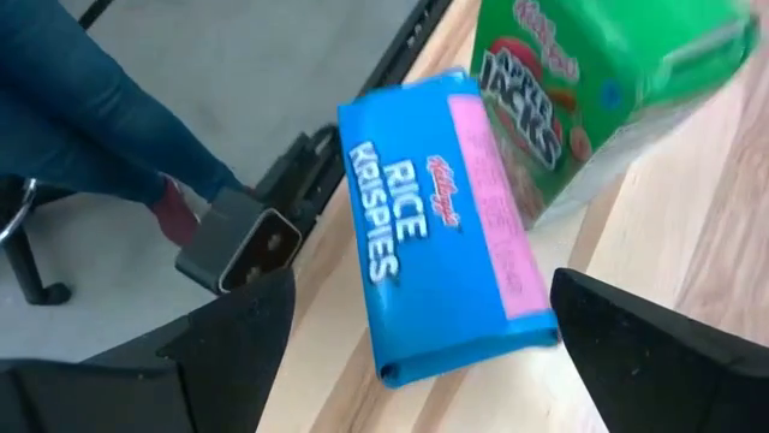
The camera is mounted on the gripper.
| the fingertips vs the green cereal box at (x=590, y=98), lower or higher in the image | lower |
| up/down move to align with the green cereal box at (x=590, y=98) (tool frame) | 4.9cm up |
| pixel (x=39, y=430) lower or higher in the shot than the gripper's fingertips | lower |
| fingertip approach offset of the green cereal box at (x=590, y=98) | 2.3cm |
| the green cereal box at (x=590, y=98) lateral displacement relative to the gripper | 4.9cm right |
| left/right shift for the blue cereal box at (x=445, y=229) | 0.2cm right |
